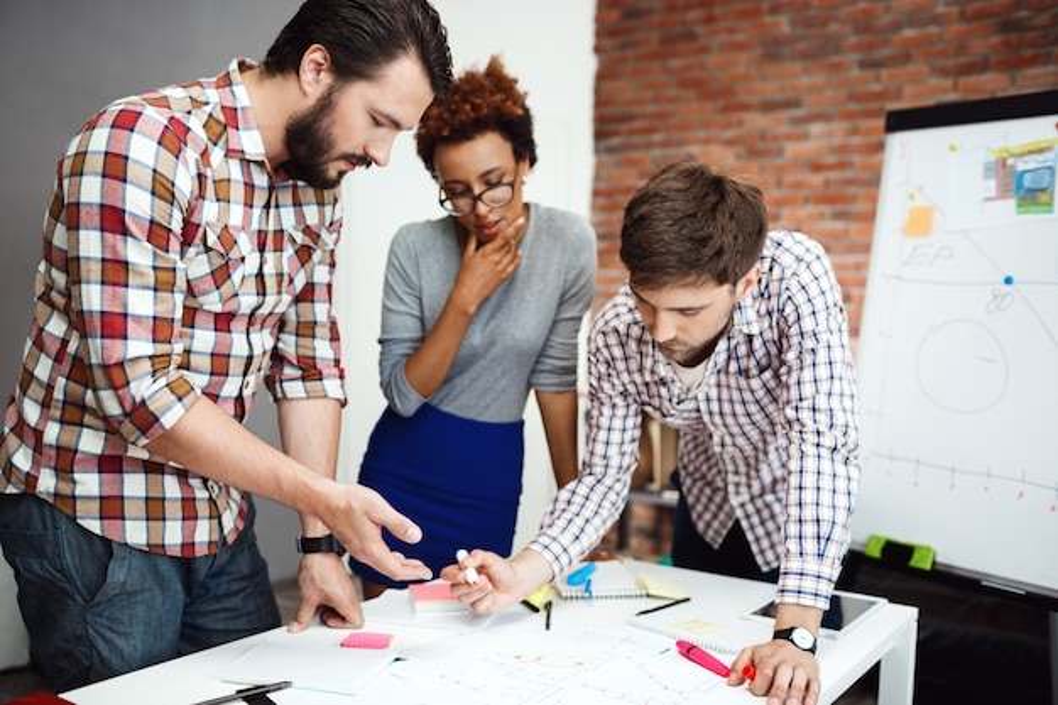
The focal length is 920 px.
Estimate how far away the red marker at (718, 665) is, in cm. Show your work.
Opposite edges: (675, 645), (754, 677)
Actual span parallel to the image plane ≈ 11.7 cm
Span in the image = √((754 − 675)² + (677 − 645)²) = 85 px
Depth = focal length × actual span ÷ span in the image = 920 × 11.7 ÷ 85 = 126.6 cm
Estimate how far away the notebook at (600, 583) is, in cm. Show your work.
Opposite edges: (556, 593), (647, 591)
Actual span parallel to the image plane ≈ 15.7 cm
Span in the image = √((647 − 556)² + (593 − 591)²) = 91 px
Depth = focal length × actual span ÷ span in the image = 920 × 15.7 ÷ 91 = 158.7 cm
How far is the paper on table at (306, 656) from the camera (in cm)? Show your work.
Opposite edges: (217, 675), (396, 654)
Actual span parallel to the image plane ≈ 23.7 cm
Span in the image = √((396 − 217)² + (675 − 654)²) = 180 px
Depth = focal length × actual span ÷ span in the image = 920 × 23.7 ÷ 180 = 121.1 cm
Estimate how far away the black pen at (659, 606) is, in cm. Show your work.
Opposite edges: (635, 615), (690, 598)
Actual span parallel to the image plane ≈ 9.6 cm
Span in the image = √((690 − 635)² + (615 − 598)²) = 58 px
Depth = focal length × actual span ÷ span in the image = 920 × 9.6 ÷ 58 = 152.3 cm
